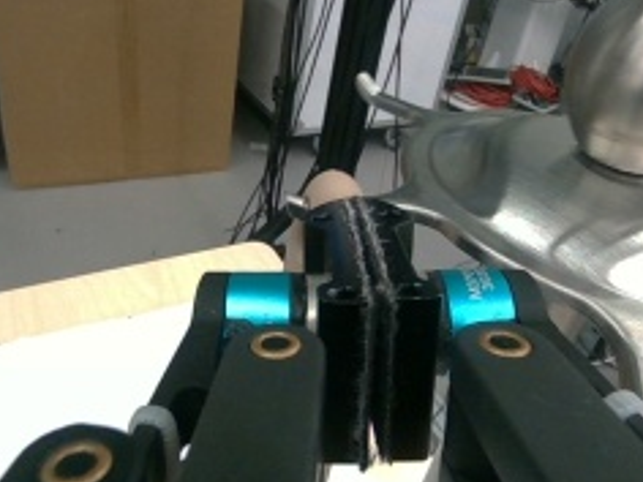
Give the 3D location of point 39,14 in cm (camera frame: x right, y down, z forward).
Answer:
(-77.1, -61.8, 156.0)

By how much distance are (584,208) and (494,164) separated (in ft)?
0.066

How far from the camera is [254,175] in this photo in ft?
6.849

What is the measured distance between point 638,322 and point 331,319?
57 mm

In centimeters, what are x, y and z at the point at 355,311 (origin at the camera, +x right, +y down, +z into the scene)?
(0.4, 0.9, 8.0)

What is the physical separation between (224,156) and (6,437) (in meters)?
1.668

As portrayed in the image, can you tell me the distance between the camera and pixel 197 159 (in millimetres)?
2036

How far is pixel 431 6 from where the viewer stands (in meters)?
2.179

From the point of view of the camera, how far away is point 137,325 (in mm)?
599

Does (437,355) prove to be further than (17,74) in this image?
No

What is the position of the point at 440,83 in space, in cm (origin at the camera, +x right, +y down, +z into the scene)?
(48.0, -64.6, 242.9)

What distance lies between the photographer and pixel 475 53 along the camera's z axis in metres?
2.828

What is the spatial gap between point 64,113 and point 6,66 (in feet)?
0.662

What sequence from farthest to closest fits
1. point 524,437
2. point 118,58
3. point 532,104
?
point 532,104 → point 118,58 → point 524,437

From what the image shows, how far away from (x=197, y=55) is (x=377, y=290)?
6.169ft

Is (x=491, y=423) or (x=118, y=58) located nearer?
(x=491, y=423)

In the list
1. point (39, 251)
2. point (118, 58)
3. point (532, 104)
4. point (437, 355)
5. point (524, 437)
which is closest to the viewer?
point (524, 437)

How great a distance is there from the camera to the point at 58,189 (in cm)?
183.7

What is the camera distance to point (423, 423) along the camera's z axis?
8.4 cm

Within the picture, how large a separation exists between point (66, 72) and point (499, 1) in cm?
195.4

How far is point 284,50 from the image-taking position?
130.6 centimetres

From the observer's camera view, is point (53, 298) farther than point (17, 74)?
No

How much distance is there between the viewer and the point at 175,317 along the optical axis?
617 mm
